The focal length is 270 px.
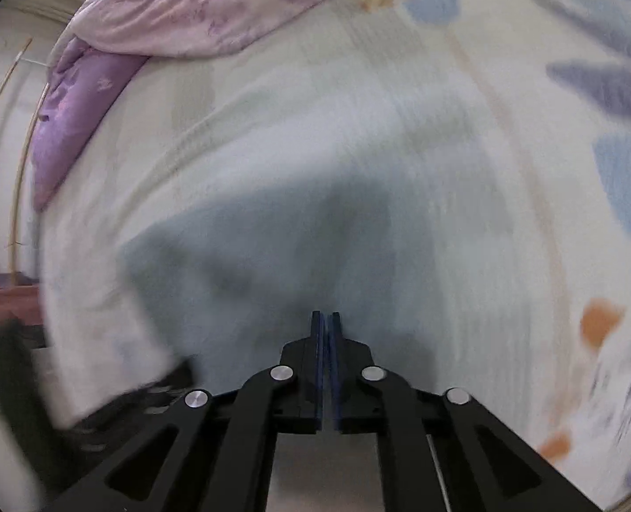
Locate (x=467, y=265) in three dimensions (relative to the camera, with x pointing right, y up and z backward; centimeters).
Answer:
(10.0, -0.6, -16.0)

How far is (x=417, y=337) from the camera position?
169 millimetres

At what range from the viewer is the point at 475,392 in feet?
0.504

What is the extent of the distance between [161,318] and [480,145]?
0.356 m

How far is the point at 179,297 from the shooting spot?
0.264m

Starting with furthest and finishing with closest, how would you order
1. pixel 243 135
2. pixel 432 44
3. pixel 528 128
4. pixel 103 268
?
pixel 103 268
pixel 243 135
pixel 432 44
pixel 528 128

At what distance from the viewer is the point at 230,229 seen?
23.7cm

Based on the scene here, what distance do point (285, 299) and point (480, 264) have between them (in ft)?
0.471

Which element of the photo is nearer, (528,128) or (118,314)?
(528,128)

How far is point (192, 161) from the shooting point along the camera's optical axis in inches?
10.41

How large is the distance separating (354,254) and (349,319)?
0.150 ft

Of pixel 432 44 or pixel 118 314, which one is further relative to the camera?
pixel 118 314

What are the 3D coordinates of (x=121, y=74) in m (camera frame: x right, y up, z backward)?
(-0.381, 0.352, -0.337)

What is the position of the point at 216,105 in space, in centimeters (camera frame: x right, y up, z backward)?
(-11.1, 16.6, -25.4)

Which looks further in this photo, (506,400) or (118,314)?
(118,314)

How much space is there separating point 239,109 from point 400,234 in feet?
0.658

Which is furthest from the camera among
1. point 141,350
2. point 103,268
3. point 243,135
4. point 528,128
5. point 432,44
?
point 103,268

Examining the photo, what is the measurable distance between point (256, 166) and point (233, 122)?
66mm

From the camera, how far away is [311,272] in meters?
0.199

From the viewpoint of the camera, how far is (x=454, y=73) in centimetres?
15.7

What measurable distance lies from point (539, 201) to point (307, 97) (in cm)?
20.3

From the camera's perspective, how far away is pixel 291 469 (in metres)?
0.204

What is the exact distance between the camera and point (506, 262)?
14.8 cm
